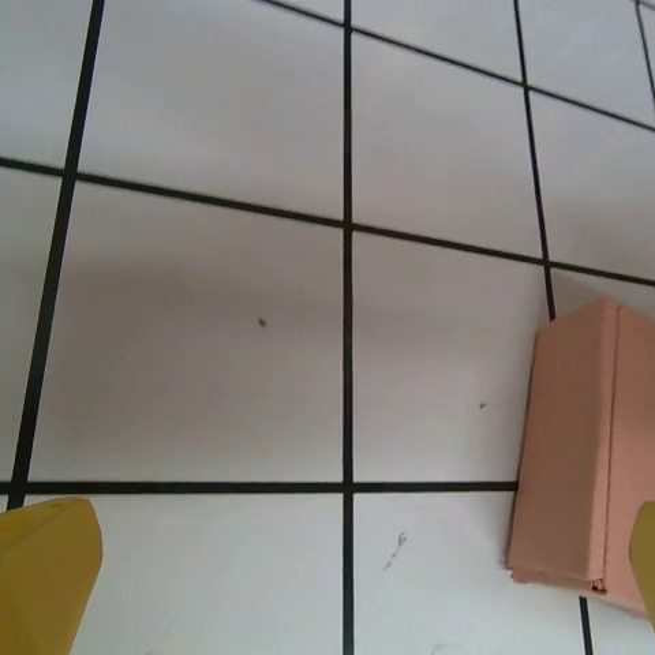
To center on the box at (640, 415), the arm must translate right.
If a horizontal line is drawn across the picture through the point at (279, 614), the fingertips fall above it.
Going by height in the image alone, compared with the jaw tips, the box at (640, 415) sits higher.
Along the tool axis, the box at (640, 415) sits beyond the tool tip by 9 cm.
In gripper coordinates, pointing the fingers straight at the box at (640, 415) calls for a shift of 10 cm right and 4 cm down.
